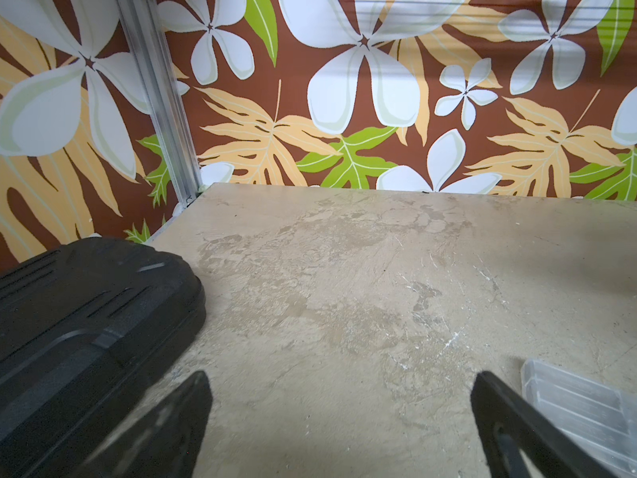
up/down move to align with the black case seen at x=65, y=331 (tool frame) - down 3.6 centimetres
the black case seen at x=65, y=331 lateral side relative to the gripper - left
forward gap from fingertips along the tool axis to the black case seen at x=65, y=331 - 6.1 centimetres
